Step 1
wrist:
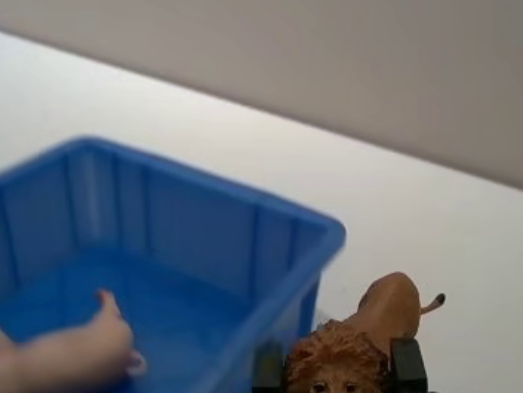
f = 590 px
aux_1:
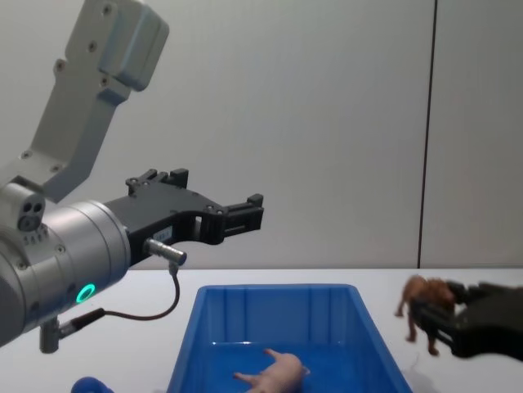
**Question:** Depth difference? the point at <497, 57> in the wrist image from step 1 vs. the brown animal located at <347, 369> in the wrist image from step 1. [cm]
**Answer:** 32.1

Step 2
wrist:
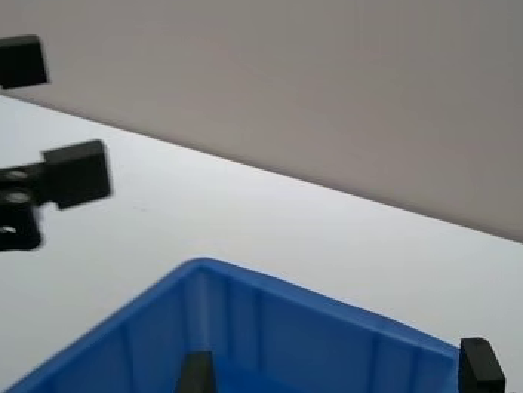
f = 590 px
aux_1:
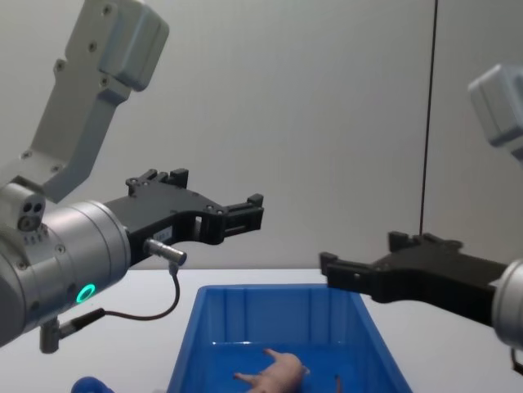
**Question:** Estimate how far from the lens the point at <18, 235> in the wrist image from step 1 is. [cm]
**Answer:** 33.5

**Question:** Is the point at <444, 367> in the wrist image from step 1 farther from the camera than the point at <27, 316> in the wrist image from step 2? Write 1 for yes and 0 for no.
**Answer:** 0

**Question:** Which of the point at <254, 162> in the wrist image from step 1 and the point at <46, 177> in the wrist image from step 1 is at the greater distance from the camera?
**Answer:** point at <254, 162> in the wrist image from step 1

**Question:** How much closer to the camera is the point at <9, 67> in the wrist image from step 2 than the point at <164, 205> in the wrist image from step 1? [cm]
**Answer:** 11.4

